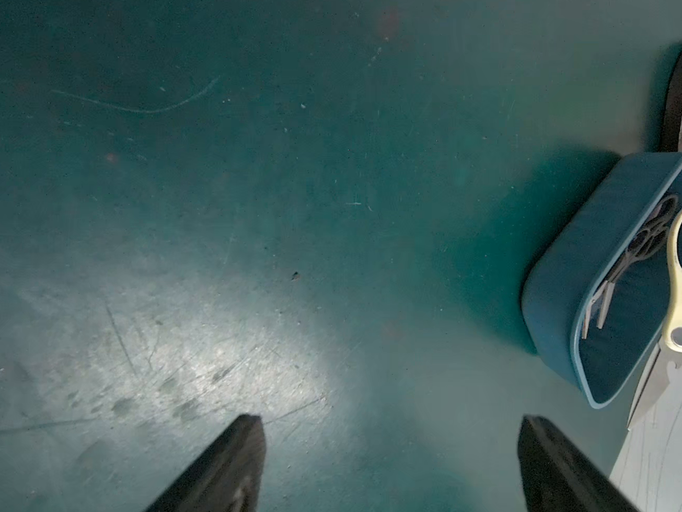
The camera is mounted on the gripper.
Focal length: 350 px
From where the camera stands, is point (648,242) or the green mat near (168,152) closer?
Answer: The green mat near (168,152)
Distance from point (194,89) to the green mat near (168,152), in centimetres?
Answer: 2.9cm
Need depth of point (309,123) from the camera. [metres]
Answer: 0.190m
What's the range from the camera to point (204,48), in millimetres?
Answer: 163mm
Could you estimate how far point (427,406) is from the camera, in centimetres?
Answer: 29.7cm
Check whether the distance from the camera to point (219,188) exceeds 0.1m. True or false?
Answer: True
